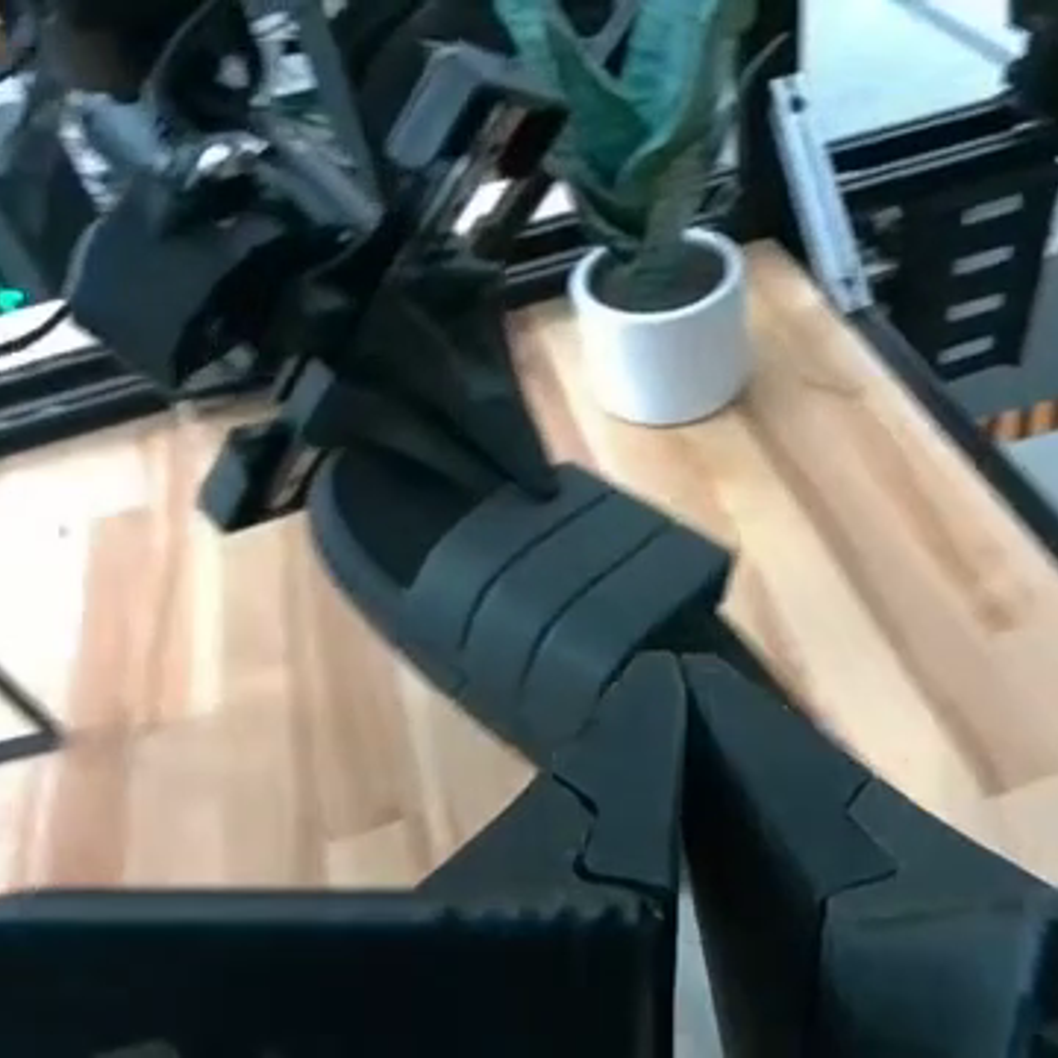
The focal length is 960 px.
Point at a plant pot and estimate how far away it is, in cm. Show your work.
Pixel: (668, 357)
Edge pixels: (581, 349), (745, 315)
Span in pixels = sqrt((745 - 581)^2 + (349 - 315)^2) = 167 px
Physical span ≈ 9.4 cm
Depth = focal length * physical span / span in pixels = 960 * 9.4 / 167 = 54.0 cm
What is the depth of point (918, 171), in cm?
68.1
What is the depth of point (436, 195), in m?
0.280
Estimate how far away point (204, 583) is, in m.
0.521
